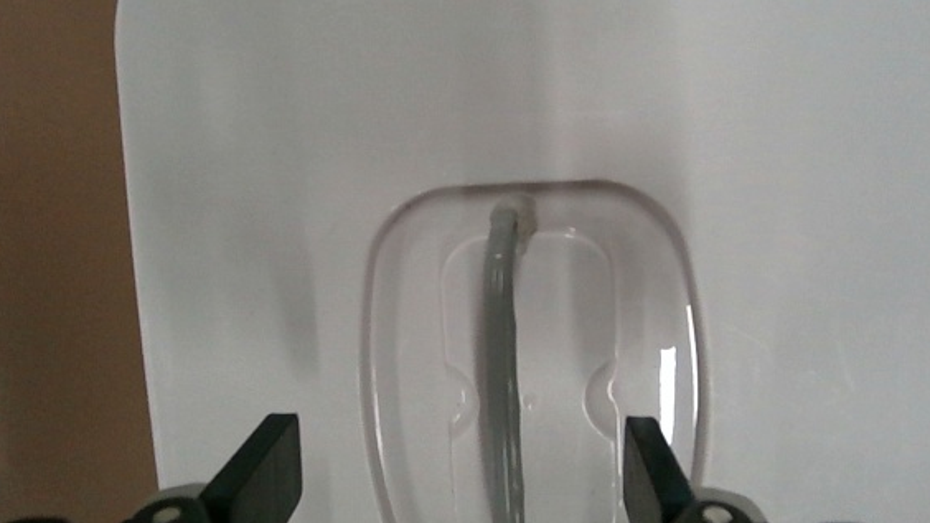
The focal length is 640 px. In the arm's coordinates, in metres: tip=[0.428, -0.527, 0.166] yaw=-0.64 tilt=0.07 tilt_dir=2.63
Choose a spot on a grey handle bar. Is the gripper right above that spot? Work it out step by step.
Grey handle bar: at (505, 343)
Spot straight below the gripper: (471, 424)
Offset right in the image ≈ 0.010 m
Offset up in the image ≈ 0.024 m
Image right, in the arm's axes = (cos(yaw), sin(yaw)) = (cos(-0.64), sin(-0.64)) = (0.802, -0.597)
Image up, in the arm's axes = (-sin(yaw), cos(yaw)) = (0.597, 0.802)
Move = offset right · image right + offset up · image up = 0.010 · (0.802, -0.597) + 0.024 · (0.597, 0.802) = (0.022, 0.013) m
Target = tip + move = (0.428, -0.527) + (0.022, 0.013) = (0.450, -0.514) m
Distance to move = √(0.022² + 0.013²) = 0.026 m
Lined up (within 0.02 m)? 0.026 ≥ 0.02, so no
